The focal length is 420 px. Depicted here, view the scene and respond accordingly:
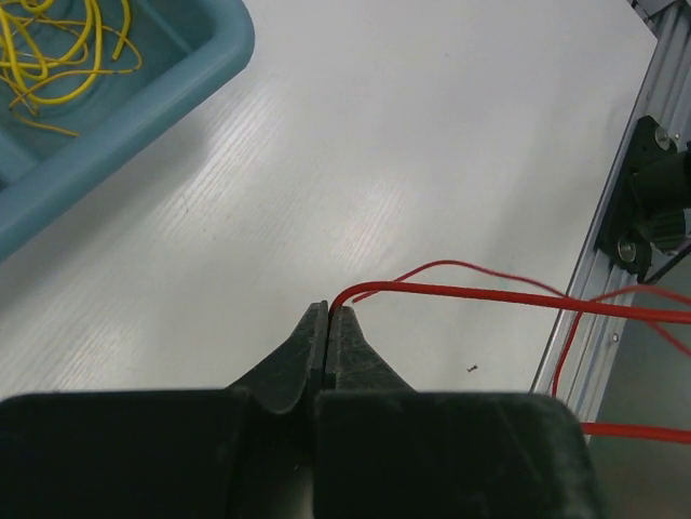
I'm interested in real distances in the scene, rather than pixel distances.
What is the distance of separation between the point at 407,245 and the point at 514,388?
0.169 m

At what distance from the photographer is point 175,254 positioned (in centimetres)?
27.9

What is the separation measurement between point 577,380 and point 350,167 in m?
0.308

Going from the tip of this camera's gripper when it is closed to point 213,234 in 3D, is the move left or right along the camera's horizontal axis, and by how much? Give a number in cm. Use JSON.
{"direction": "left", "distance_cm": 8.8}

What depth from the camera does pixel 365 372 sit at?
0.284 feet

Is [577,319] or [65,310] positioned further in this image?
[577,319]

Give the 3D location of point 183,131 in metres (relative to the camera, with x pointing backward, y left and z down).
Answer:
(-0.290, 0.114, -0.093)

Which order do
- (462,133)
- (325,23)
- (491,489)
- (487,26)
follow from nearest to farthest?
(491,489) < (325,23) < (462,133) < (487,26)

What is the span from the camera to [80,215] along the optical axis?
0.848 ft

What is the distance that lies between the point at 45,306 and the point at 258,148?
170 millimetres

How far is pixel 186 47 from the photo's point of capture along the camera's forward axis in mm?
243

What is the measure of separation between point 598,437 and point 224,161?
17.46 inches

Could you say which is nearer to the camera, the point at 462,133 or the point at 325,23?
the point at 325,23

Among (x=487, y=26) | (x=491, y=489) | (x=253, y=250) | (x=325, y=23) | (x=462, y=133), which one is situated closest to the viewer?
(x=491, y=489)

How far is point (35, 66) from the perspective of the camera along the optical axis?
0.245 m

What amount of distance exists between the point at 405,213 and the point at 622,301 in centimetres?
29.0

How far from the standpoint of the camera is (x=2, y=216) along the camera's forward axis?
0.168 m

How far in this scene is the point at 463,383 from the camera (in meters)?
0.364

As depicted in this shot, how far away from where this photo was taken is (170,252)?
27.8 centimetres

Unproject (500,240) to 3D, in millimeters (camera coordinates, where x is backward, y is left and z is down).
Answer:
(-402, -145, -24)

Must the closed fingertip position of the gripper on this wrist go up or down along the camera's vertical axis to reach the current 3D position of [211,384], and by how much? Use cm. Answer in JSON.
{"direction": "down", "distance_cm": 6.2}

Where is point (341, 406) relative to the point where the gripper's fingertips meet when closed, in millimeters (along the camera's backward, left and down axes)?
(115, -5, -5)

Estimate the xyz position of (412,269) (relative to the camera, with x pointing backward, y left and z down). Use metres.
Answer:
(-0.356, -0.054, 0.004)

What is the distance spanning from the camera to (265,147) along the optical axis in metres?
0.314

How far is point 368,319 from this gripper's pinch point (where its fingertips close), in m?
0.187

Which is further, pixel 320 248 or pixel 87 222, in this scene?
pixel 320 248

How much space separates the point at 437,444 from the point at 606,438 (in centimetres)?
50.5
